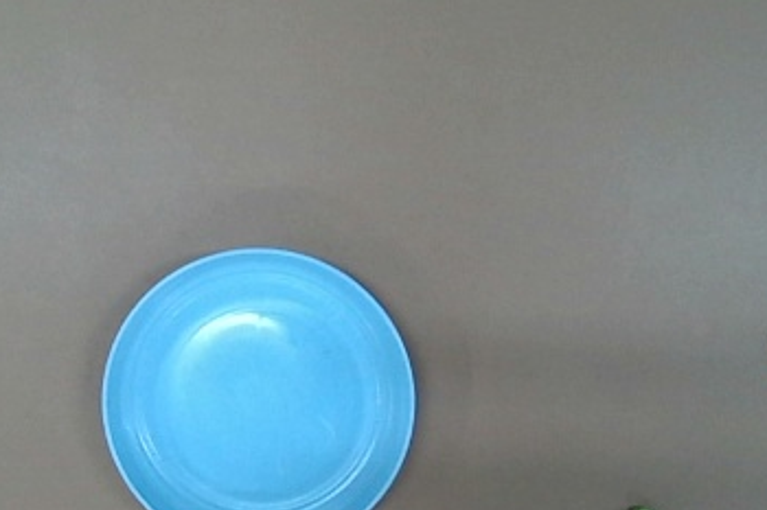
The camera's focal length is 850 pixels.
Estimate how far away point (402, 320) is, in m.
0.559
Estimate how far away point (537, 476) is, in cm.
57.1
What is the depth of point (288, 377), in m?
0.561
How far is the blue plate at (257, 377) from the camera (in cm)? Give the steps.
True span ≈ 19.8 cm
Opposite edges: (104, 402), (413, 402)
Span in the image = 413 − 104 = 309 px
Distance from the camera = focal length × true span ÷ span in the image = 850 × 19.8 ÷ 309 = 54.5 cm
